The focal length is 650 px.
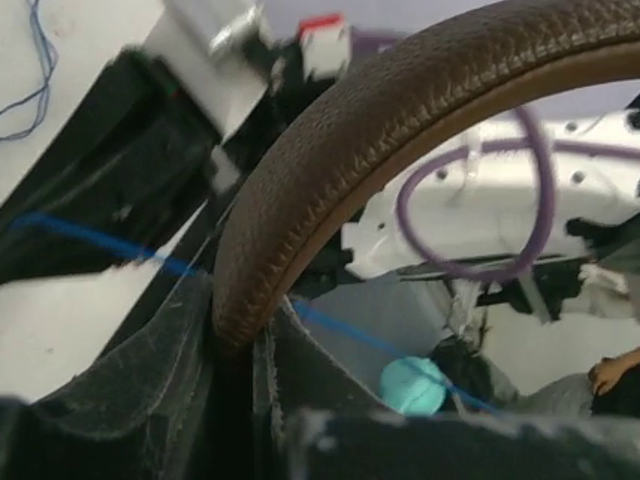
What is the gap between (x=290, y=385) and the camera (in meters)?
0.084

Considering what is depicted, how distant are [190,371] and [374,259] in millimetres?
485

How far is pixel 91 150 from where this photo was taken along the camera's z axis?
0.277m

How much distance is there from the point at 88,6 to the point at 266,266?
0.563m

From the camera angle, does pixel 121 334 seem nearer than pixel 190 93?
No

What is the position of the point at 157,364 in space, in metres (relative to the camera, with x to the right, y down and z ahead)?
(-0.023, 0.017, 0.090)

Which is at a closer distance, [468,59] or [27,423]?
[27,423]

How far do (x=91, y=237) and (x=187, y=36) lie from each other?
100 millimetres

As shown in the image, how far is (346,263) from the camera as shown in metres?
0.574

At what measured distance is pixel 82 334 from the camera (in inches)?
20.37

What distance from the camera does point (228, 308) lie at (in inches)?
3.99

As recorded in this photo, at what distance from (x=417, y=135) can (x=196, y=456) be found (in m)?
0.054

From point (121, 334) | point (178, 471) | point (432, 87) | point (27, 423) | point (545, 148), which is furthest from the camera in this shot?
point (121, 334)

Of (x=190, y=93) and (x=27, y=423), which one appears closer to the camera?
(x=27, y=423)

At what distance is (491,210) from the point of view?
0.446 m

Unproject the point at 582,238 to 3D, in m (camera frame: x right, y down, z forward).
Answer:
(0.186, -0.002, 0.481)

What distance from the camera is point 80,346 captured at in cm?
51.2

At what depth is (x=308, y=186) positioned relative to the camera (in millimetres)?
97

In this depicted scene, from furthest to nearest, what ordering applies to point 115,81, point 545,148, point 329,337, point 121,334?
point 329,337
point 121,334
point 545,148
point 115,81

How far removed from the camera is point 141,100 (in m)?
0.274

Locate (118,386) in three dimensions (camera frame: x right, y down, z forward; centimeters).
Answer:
(-2.6, 1.9, 8.1)

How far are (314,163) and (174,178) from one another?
19.5 cm

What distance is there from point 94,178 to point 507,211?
11.10 inches
